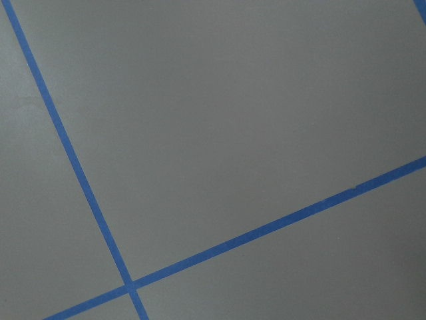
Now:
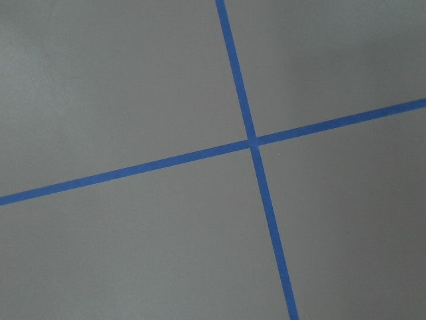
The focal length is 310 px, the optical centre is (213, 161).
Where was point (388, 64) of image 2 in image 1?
[245, 184]
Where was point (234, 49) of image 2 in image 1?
[95, 197]
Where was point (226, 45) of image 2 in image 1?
[87, 194]
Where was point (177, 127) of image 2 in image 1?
[60, 281]
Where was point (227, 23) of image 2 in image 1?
[83, 173]
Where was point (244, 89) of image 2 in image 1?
[112, 234]
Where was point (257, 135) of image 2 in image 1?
[133, 279]
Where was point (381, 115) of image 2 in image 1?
[249, 238]
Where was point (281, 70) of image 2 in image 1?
[143, 210]
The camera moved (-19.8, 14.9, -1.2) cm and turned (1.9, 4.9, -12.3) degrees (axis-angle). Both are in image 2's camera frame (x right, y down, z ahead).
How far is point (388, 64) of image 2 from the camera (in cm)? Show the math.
Match in image 1: (245, 184)
Lens distortion: small
Without the rotation = (245, 184) rotated by (-1.9, -4.9, 12.3) degrees = (212, 198)
Parallax in x = 212 − 388 = -176 px
Pixels from centre = 212 − 213 = -1 px
Depth = (focal length × move right − pixels from centre × move ahead) ÷ parallax = (310 × (-19.8) − (-1) × (-1.2)) ÷ (-176) = (-6138 − 1.2) ÷ (-176) = -6139.2 ÷ (-176) = 34.9 cm
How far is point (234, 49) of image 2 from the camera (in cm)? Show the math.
Match in image 1: (95, 197)
Lens distortion: small
Without the rotation = (95, 197) rotated by (-1.9, -4.9, 12.3) degrees = (57, 179)
Parallax in x = 57 − 234 = -177 px
Pixels from centre = 57 − 213 = -156 px
Depth = (focal length × move right − pixels from centre × move ahead) ÷ parallax = (310 × (-19.8) − (-156) × (-1.2)) ÷ (-177) = (-6138 − 187.2) ÷ (-177) = -6325.2 ÷ (-177) = 35.7 cm
